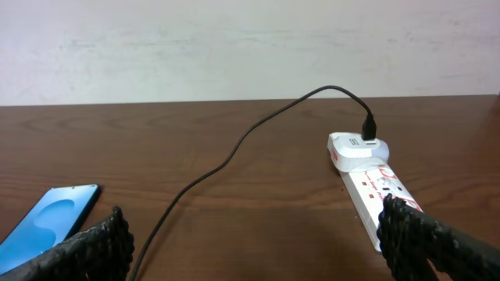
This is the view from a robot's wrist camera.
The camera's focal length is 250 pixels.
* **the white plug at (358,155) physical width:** 73 mm
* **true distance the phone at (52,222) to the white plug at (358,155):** 386 mm
